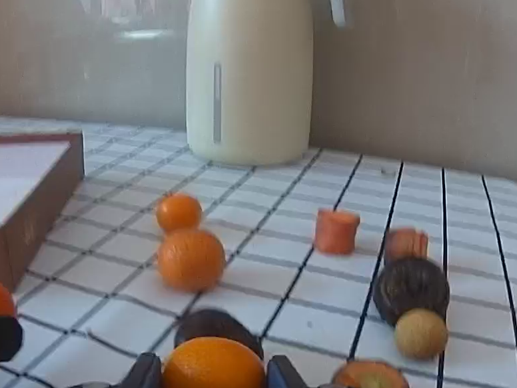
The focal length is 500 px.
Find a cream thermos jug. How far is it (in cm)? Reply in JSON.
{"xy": [250, 8], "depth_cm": 43.2}
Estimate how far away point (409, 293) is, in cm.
25.4
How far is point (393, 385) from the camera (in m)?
0.191
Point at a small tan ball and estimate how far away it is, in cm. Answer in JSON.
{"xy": [420, 333], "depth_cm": 22.8}
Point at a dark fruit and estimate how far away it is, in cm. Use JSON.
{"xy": [198, 324], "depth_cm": 22.5}
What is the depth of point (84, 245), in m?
0.352
